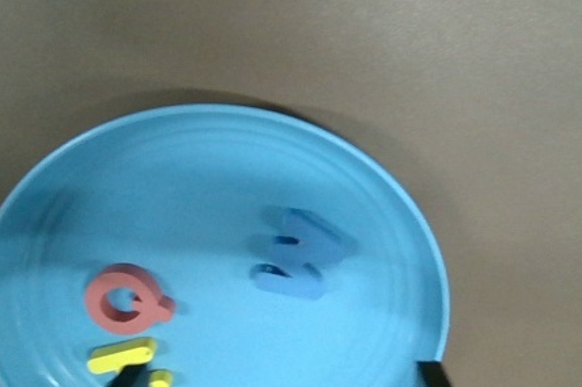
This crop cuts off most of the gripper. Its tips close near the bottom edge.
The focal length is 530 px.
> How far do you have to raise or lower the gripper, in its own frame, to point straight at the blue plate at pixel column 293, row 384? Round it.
5 cm down
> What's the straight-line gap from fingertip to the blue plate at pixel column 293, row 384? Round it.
10 cm
